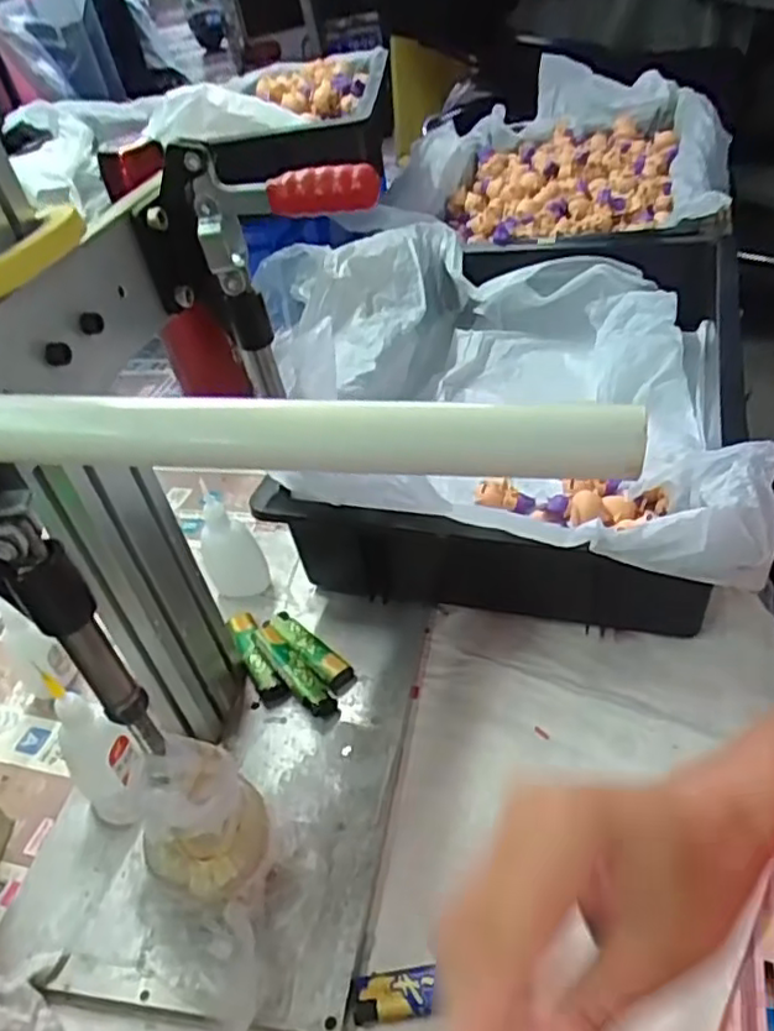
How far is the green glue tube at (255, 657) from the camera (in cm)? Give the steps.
Endpoints: (236, 614), (279, 704)
Physical size ≈ 6.9 cm
Size in the image = √((279 − 236)² + (704 − 614)²) = 100 px
Focal length ≈ 760 px
Distance = focal length × physical size / size in the image = 760 × 6.9 / 100 = 52.4 cm
